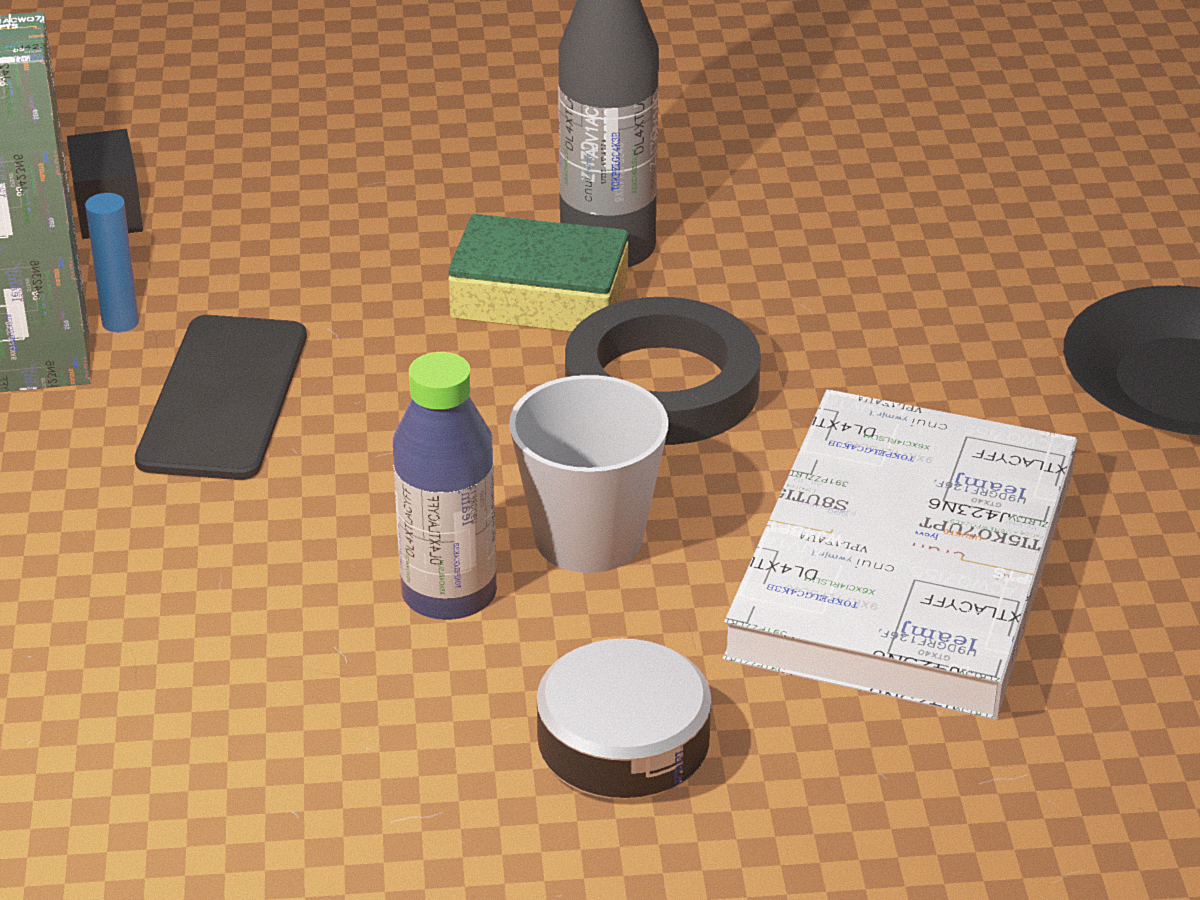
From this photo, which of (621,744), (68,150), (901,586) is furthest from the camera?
(68,150)

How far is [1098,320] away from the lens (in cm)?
158.9

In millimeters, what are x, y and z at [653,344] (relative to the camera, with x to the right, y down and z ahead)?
(32, -63, 1592)

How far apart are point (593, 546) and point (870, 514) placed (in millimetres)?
149

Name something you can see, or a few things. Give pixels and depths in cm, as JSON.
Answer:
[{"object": "book", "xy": [904, 554], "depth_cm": 140.3}]

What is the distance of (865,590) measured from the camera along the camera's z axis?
4.528 ft

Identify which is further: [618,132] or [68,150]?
[68,150]

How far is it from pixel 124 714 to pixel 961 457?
1.544 feet

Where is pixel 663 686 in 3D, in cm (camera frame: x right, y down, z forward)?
(3.1, 11.5, 131.0)

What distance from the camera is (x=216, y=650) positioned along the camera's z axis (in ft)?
4.53

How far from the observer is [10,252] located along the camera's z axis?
1.50 metres

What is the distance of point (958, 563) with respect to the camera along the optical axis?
1.40m

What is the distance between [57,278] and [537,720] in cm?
41.2

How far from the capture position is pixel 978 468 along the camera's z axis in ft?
4.79

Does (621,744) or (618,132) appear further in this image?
(618,132)

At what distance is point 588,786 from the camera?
129.2 centimetres

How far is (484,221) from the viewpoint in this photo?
1.63 metres

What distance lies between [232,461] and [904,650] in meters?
0.40
